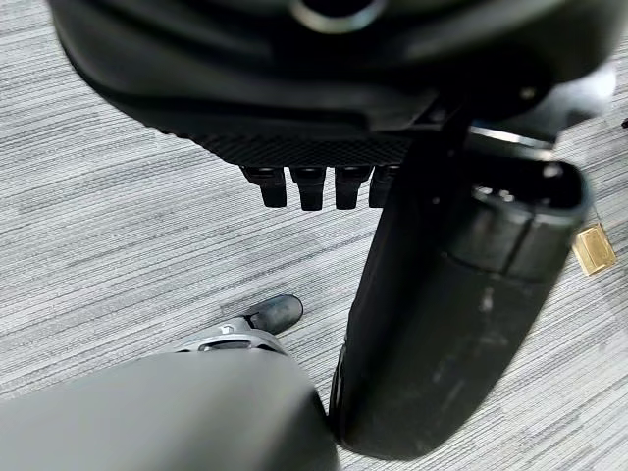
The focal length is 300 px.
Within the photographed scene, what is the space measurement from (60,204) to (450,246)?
737 millimetres

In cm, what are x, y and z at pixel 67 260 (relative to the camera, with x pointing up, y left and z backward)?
(-2.4, 48.0, -54.8)

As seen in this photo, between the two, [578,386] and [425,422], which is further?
[578,386]

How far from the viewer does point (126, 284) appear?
55.8 cm

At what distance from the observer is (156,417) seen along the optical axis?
0.276 feet

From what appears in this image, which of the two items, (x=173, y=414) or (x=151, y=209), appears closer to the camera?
(x=173, y=414)

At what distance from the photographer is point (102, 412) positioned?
84 mm

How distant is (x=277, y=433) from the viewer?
8.6 centimetres

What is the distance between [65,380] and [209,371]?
618 mm

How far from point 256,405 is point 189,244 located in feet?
1.823

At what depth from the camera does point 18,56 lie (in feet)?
1.919

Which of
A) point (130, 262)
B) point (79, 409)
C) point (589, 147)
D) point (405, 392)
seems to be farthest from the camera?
point (589, 147)

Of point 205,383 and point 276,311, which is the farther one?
point 276,311

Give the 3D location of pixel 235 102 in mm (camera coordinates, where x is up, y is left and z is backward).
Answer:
(26, 17, -54)

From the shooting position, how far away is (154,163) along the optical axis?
23.68 inches

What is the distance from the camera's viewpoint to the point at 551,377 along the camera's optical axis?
69.2 cm

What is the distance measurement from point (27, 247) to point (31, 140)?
0.678 ft

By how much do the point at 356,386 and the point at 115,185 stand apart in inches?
26.88

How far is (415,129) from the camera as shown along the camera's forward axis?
5.3cm

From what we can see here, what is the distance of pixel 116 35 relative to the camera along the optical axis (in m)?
0.044

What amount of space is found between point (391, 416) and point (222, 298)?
0.565 meters

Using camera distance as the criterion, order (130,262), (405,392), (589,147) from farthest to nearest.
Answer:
(589,147)
(130,262)
(405,392)

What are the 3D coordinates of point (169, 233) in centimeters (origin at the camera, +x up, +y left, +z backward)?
(2.8, 31.3, -58.4)
